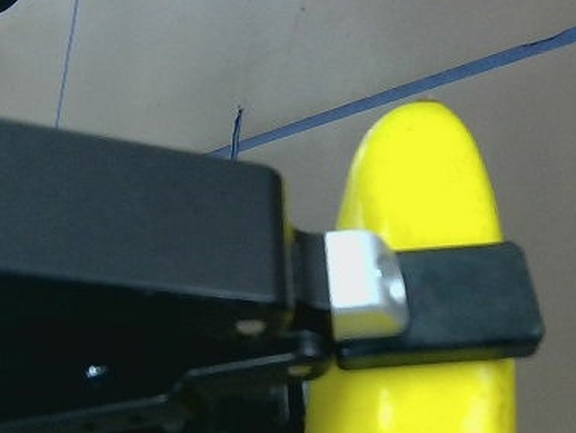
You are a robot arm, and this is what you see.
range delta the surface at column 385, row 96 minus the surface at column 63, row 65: -48 centimetres
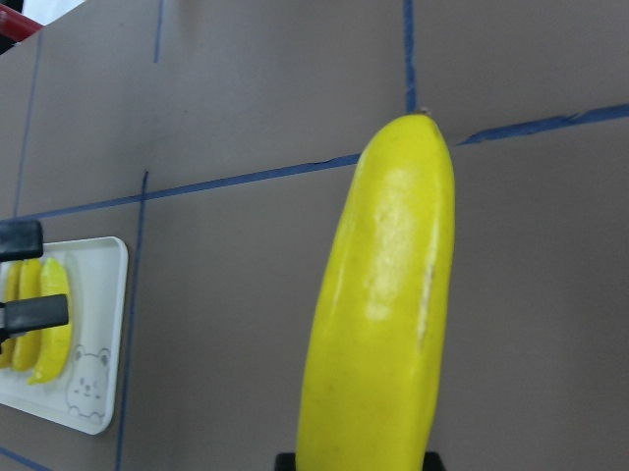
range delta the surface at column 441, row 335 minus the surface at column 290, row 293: -34 centimetres
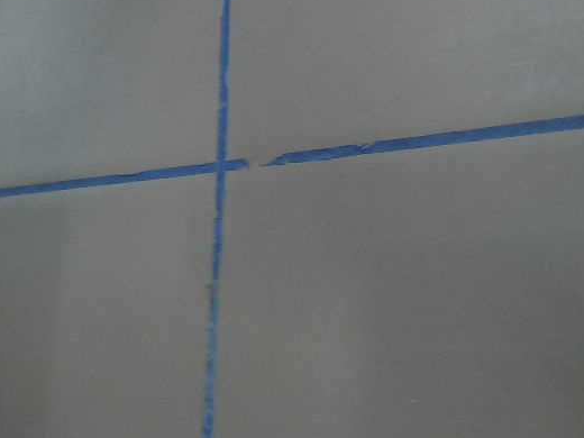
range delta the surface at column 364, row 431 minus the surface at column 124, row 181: -12 centimetres
